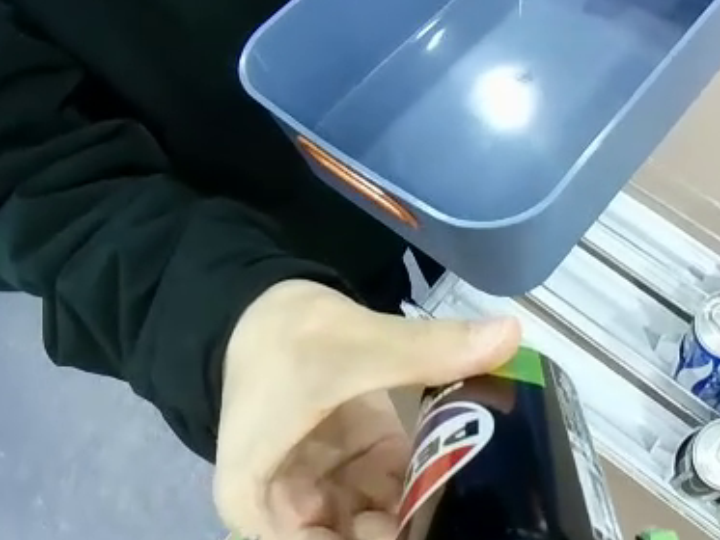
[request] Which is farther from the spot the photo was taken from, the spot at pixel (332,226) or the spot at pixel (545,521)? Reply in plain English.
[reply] My answer is the spot at pixel (332,226).
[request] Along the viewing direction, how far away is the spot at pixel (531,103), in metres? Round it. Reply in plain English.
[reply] Estimated at 0.41m.
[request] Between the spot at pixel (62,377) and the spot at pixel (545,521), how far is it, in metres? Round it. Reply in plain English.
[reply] Estimated: 1.95m.
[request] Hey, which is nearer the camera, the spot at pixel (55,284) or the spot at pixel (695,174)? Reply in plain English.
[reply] The spot at pixel (55,284) is closest.
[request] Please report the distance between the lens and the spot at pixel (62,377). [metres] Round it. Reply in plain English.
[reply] It's 1.84m away.
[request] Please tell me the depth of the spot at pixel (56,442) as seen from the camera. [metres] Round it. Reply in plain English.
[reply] Around 1.76m.
